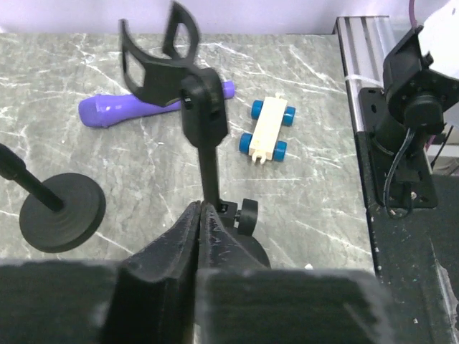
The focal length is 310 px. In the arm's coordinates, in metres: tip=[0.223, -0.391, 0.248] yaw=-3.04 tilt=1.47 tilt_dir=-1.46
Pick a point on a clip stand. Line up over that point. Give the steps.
Clip stand: at (62, 213)
Spot straight below the gripper: (225, 304)
Offset right in the picture: about -0.205 m
Offset up in the picture: about 0.104 m
Picture right, in the arm's axes = (cos(yaw), sin(yaw)) = (cos(-3.04), sin(-3.04)) = (-0.995, -0.101)
Picture up, in the arm's axes = (-sin(yaw), cos(yaw)) = (0.101, -0.995)
Move = offset right * picture right + offset up * picture up = -0.205 * (-0.995, -0.101) + 0.104 * (0.101, -0.995) = (0.214, -0.083) m
Target = tip + move = (0.223, -0.391) + (0.214, -0.083) = (0.437, -0.474) m
Length of the move = sqrt(0.214^2 + (-0.083)^2) = 0.230 m
Lined up already (within 0.02 m)? 0.230 >= 0.02, so no
